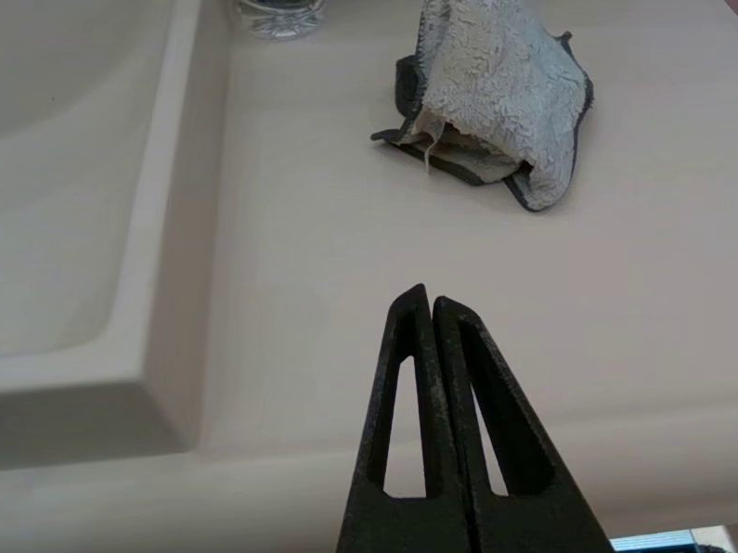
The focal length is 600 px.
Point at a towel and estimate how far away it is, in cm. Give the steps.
Location: (492, 98)
Edges: (411, 54), (579, 128)
Apparent span = √((579 − 411)² + (128 − 54)²) = 184 px
Real span ≈ 9.6 cm
Distance from the camera = focal length × real span ÷ apparent span = 600 × 9.6 ÷ 184 = 31.3 cm
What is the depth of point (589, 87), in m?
0.323
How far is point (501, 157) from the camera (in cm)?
31.5
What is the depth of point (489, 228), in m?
0.306
